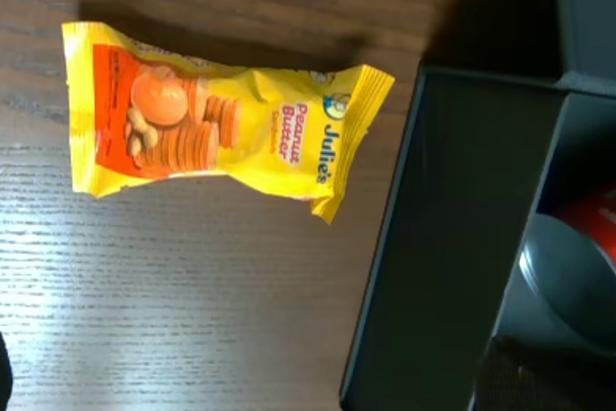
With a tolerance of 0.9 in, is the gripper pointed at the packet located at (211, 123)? Yes.
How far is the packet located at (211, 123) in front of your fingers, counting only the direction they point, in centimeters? 10.5 cm or so.
